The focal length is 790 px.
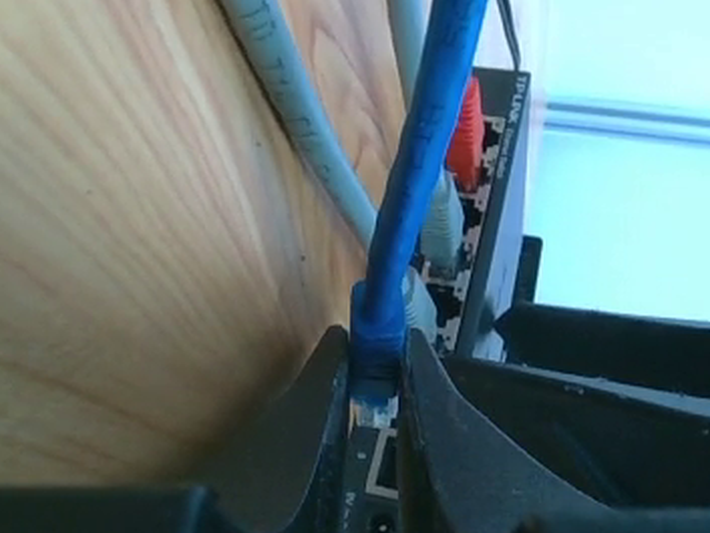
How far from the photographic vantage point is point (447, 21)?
9.4 cm

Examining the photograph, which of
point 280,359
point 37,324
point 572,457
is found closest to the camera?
point 37,324

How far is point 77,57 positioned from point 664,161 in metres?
0.81

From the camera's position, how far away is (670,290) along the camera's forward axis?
2.491ft

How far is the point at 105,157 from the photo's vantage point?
0.256 feet

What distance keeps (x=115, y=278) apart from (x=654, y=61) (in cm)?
71.8

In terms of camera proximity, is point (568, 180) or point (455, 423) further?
point (568, 180)

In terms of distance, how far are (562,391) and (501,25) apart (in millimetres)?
229

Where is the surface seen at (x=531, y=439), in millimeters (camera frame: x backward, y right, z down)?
(-173, 39, 38)

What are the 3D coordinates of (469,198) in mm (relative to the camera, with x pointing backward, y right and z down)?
(-208, 31, -18)

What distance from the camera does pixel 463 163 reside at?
200 millimetres

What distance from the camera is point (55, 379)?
0.249ft

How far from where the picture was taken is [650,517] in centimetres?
3.4

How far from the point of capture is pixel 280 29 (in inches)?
3.99

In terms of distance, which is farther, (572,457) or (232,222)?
(572,457)

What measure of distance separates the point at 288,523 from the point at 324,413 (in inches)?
1.62

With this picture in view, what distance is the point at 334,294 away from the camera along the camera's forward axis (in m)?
0.16

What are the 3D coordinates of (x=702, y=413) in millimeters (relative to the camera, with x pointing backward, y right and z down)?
(-155, 70, 29)

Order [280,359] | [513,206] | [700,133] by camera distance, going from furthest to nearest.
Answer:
[700,133] → [513,206] → [280,359]

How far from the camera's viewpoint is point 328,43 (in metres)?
0.14

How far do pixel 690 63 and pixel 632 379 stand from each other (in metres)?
0.55

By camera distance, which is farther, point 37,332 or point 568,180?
point 568,180
